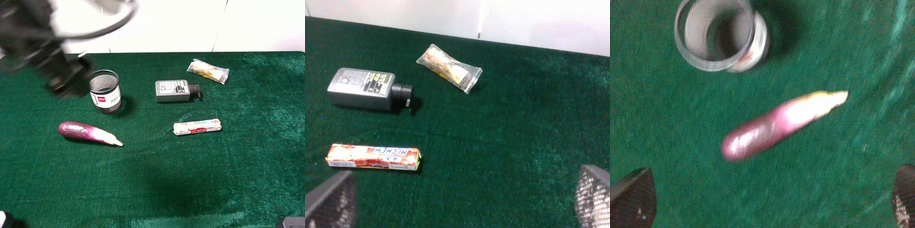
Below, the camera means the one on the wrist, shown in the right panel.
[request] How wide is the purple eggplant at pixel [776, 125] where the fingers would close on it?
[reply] Roughly 3.9 cm.
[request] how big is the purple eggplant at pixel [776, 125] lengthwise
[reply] Roughly 17.0 cm.
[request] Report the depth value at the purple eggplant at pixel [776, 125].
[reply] Roughly 35.1 cm.
